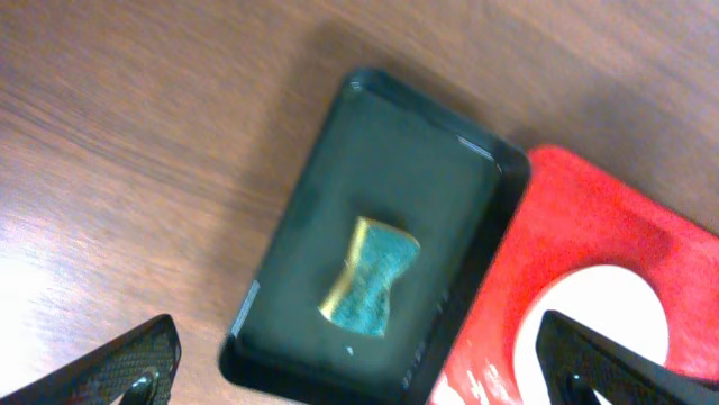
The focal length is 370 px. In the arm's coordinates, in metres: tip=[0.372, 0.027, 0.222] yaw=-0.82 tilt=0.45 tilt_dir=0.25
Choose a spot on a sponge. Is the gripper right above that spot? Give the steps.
Sponge: pixel (371, 279)
Going straight down, the gripper lands at: (299, 223)
Offset right in the image ≈ 0.059 m
Offset up in the image ≈ -0.045 m
Image right, in the arm's axes = (cos(yaw), sin(yaw)) = (cos(-0.82), sin(-0.82)) = (0.682, -0.731)
Image up, in the arm's axes = (-sin(yaw), cos(yaw)) = (0.731, 0.682)
Move = offset right × image right + offset up × image up = 0.059 × (0.682, -0.731) + (-0.045) × (0.731, 0.682) = (0.007, -0.074) m
Target = tip + move = (0.372, 0.027) + (0.007, -0.074) = (0.379, -0.047) m
Length of the move = √(0.007² + (-0.074)²) = 0.074 m
Lined up (within 0.02 m)? 0.074 ≥ 0.02, so no
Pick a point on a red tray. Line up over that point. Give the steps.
Red tray: pixel (584, 214)
Going straight down, the gripper lands at: (299, 223)
Offset right in the image ≈ 0.303 m
Offset up in the image ≈ 0.006 m
Image right, in the arm's axes = (cos(yaw), sin(yaw)) = (cos(-0.82), sin(-0.82)) = (0.682, -0.731)
Image up, in the arm's axes = (-sin(yaw), cos(yaw)) = (0.731, 0.682)
Move = offset right × image right + offset up × image up = 0.303 × (0.682, -0.731) + 0.006 × (0.731, 0.682) = (0.211, -0.217) m
Target = tip + move = (0.372, 0.027) + (0.211, -0.217) = (0.583, -0.190) m
Length of the move = √(0.211² + (-0.217)²) = 0.303 m
Lined up already (within 0.02 m)? 0.303 ≥ 0.02, so no
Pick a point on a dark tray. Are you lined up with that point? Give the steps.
Dark tray: pixel (371, 146)
Going straight down, the gripper lands at: (299, 223)
Offset right in the image ≈ 0.063 m
Offset up in the image ≈ 0.069 m
Image right, in the arm's axes = (cos(yaw), sin(yaw)) = (cos(-0.82), sin(-0.82)) = (0.682, -0.731)
Image up, in the arm's axes = (-sin(yaw), cos(yaw)) = (0.731, 0.682)
Move = offset right × image right + offset up × image up = 0.063 × (0.682, -0.731) + 0.069 × (0.731, 0.682) = (0.093, 0.001) m
Target = tip + move = (0.372, 0.027) + (0.093, 0.001) = (0.465, 0.028) m
Length of the move = √(0.093² + 0.001²) = 0.093 m
Lined up (within 0.02 m)? 0.093 ≥ 0.02, so no
